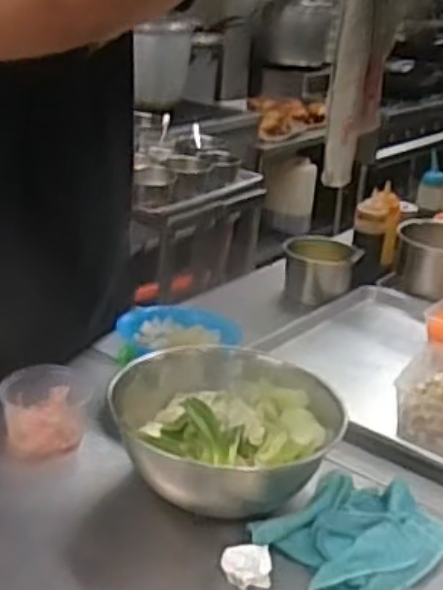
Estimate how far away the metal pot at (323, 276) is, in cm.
160.0
